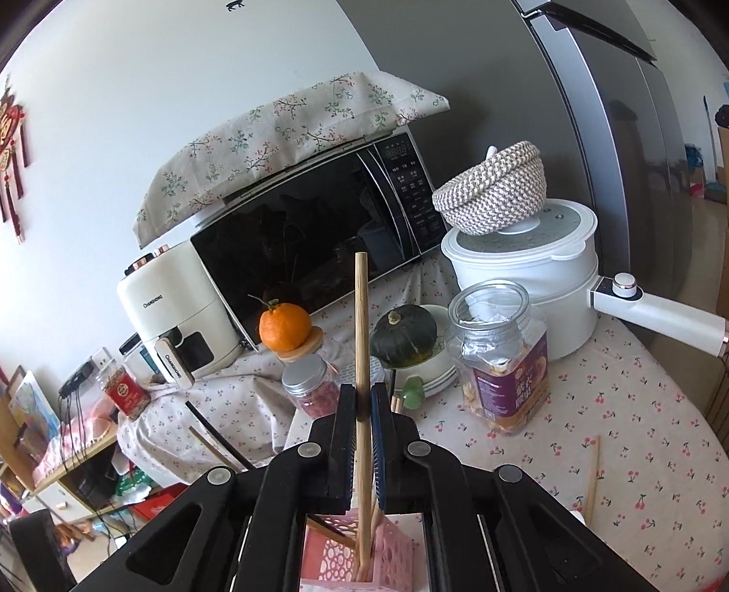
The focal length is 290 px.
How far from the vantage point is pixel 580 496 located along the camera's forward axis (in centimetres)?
18.1

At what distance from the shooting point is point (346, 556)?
0.697 ft

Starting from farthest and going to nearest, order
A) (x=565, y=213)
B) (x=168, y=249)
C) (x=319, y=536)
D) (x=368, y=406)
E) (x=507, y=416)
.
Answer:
(x=168, y=249) → (x=565, y=213) → (x=507, y=416) → (x=319, y=536) → (x=368, y=406)

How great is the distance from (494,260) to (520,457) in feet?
0.747

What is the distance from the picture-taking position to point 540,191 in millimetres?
305

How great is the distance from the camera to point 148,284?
47.6cm

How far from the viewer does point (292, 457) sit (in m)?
0.073

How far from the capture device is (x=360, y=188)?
19.70 inches

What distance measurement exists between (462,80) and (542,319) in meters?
0.534

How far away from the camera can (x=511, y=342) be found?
0.822ft

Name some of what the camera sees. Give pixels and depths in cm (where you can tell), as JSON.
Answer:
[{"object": "holder", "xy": [358, 564]}, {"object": "wooden chopstick", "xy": [362, 326], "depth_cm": 13.5}, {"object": "white cooker", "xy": [520, 269], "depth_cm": 29.1}]

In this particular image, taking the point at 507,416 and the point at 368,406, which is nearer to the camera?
the point at 368,406

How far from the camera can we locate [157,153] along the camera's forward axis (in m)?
0.623

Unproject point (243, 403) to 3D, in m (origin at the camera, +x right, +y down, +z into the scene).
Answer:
(-0.246, 0.214, 0.533)

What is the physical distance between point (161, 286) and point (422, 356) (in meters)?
0.508

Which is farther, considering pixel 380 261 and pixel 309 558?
pixel 380 261

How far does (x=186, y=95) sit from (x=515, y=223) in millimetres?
912

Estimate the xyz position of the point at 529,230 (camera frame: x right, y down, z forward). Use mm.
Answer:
(215, -88, 334)
